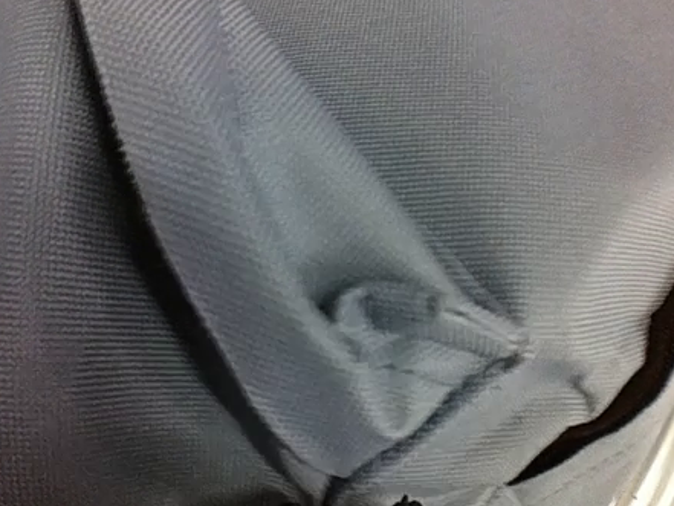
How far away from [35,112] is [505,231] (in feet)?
0.266

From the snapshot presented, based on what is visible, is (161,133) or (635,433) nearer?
(161,133)

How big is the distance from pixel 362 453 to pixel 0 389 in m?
0.058

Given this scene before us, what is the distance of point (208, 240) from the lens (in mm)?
68

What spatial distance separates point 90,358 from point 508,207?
76mm

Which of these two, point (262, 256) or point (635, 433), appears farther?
point (635, 433)

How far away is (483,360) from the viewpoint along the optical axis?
8.3cm

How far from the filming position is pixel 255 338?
7.2cm

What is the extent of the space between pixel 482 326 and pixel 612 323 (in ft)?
0.112

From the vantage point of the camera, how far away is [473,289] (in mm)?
86

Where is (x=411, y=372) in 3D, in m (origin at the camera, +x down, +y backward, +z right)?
(0.018, -0.079, 0.012)

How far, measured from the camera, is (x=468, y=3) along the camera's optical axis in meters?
0.114

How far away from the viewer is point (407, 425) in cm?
7.8

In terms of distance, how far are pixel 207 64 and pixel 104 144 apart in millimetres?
19

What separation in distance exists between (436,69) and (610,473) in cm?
10.3

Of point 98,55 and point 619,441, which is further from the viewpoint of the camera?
point 619,441

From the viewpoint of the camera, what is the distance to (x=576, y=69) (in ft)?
0.367

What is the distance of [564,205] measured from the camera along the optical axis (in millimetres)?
94

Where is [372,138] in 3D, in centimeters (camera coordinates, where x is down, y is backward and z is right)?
(-2.2, -9.7, 0.7)

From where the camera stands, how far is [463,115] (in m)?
0.101

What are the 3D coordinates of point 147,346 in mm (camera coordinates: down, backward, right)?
(14, -75, -29)
